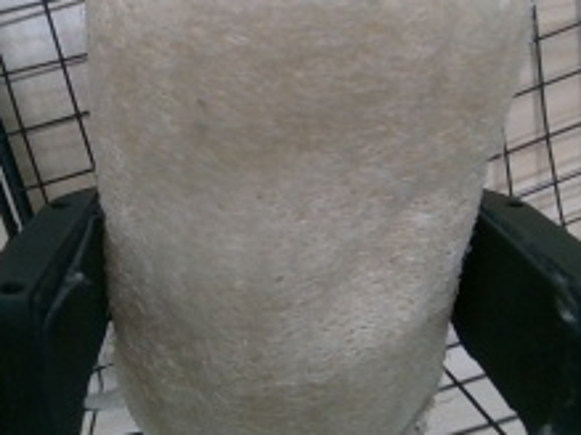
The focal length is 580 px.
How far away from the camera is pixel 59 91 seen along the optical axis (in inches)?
5.02

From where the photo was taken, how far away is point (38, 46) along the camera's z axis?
0.123 metres

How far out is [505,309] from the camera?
8.5 cm

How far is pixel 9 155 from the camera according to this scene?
0.419 ft

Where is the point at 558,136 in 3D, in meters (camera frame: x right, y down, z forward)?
(0.071, -0.022, 0.161)

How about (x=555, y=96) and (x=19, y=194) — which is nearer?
(x=19, y=194)

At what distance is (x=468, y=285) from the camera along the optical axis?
0.311ft

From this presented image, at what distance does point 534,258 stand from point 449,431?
0.396 feet

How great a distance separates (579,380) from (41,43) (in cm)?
11.9

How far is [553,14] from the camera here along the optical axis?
151mm

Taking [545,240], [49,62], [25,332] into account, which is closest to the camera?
[25,332]

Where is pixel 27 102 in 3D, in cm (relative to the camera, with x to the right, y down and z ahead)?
(-6.1, -2.7, 12.7)

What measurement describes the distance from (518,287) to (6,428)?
6.9cm

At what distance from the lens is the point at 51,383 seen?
6.8cm

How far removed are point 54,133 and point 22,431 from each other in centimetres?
8.1

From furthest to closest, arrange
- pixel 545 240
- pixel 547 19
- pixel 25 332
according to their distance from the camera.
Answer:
pixel 547 19, pixel 545 240, pixel 25 332

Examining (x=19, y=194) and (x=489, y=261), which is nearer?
(x=489, y=261)

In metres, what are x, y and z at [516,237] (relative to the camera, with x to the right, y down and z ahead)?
(0.031, 0.003, 0.085)

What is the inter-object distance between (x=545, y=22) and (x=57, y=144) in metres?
0.125

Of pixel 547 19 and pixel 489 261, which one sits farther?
pixel 547 19

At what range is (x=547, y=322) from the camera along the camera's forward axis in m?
0.076

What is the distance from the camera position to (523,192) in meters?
0.164
